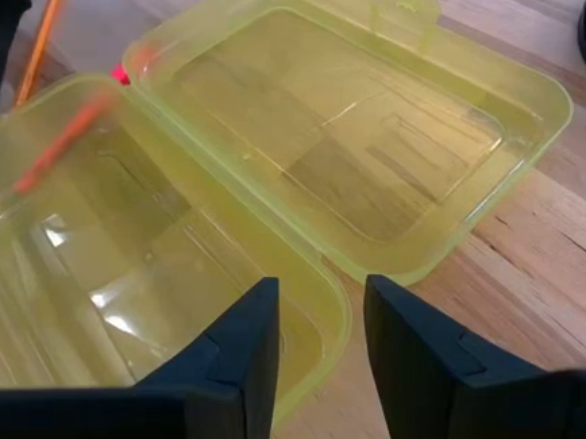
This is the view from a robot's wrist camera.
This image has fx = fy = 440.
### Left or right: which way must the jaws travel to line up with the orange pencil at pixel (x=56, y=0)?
Left, judging by the image.

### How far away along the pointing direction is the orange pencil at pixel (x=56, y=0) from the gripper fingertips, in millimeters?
Close to 309 mm.

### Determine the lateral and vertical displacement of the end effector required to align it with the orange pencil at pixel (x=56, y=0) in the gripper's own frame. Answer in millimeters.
It's 198 mm to the left and 100 mm up.

